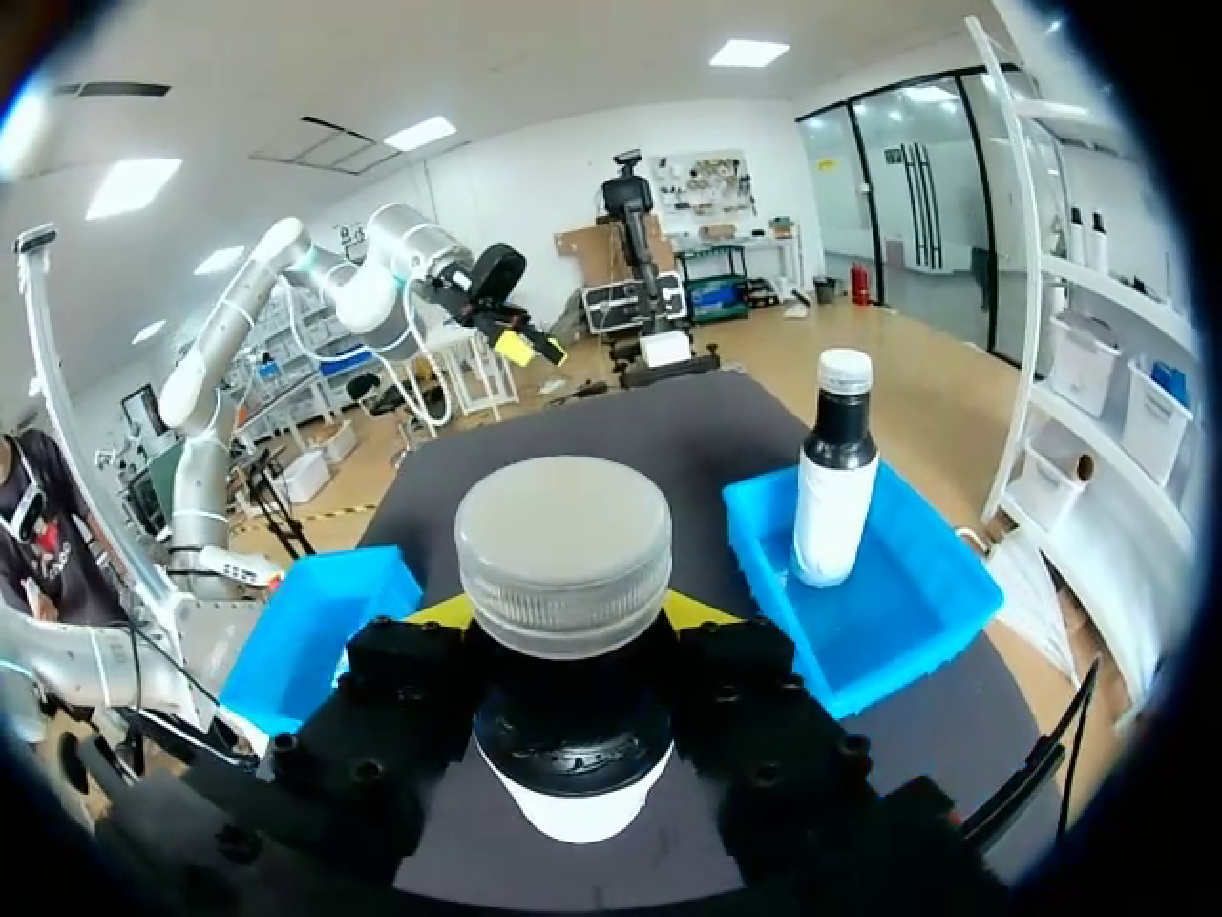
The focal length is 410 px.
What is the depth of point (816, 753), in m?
0.045
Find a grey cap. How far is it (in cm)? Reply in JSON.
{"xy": [566, 554], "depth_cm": 7.2}
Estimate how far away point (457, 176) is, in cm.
342.1
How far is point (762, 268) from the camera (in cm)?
400.3
